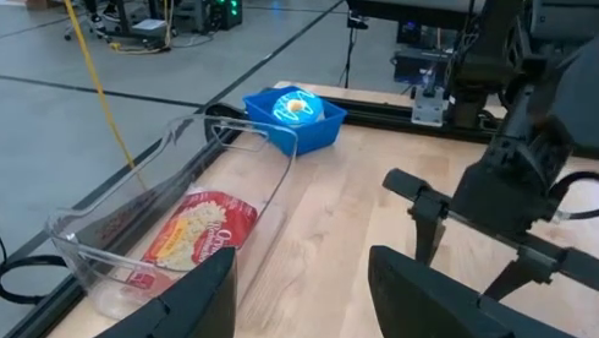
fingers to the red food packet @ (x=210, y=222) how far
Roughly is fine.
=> 353 millimeters
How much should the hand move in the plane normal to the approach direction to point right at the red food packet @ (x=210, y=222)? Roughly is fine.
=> 73 millimeters left, 134 millimeters down
